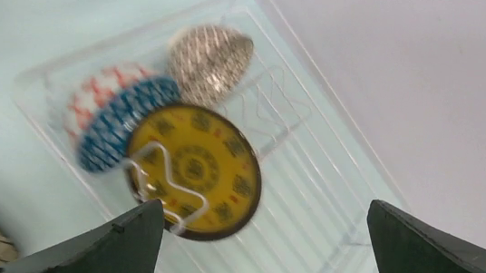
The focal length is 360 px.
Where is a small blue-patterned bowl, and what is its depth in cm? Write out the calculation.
Pixel: (119, 126)
Endpoints: (82, 166), (164, 75)
Span in the image = √((164 - 82)² + (166 - 75)²) = 122 px
Real span ≈ 10.8 cm
Distance from the camera = focal length · real span / span in the image = 360 · 10.8 / 122 = 31.9 cm
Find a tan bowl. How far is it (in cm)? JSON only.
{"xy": [211, 57], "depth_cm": 36.2}
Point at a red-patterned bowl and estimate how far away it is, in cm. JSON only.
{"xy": [92, 92], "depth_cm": 27.9}
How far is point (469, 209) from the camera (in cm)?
56.5
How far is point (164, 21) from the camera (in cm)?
47.0
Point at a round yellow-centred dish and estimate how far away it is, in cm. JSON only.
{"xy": [196, 173], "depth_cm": 34.3}
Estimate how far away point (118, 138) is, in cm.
30.3
